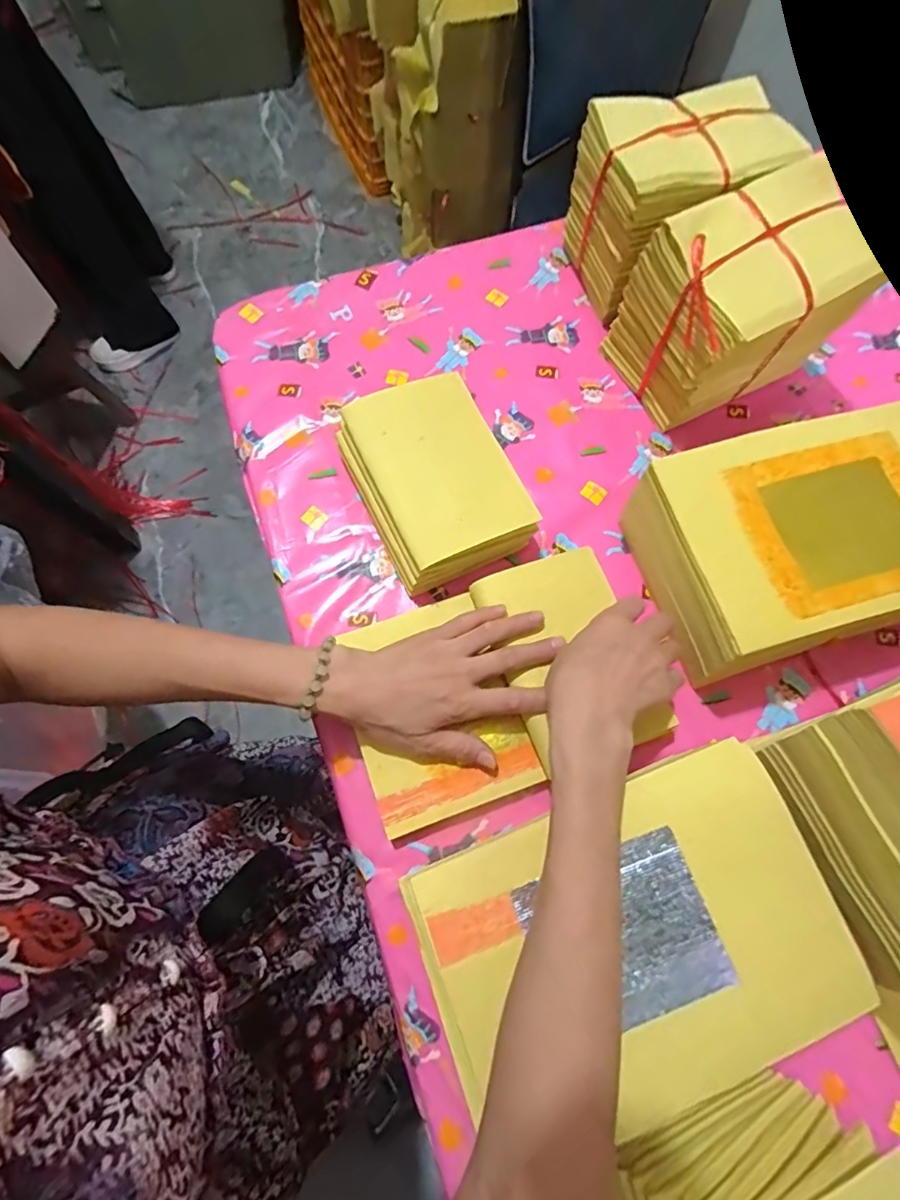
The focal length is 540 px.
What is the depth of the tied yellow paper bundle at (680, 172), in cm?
52.9
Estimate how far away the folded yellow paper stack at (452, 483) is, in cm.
47.3
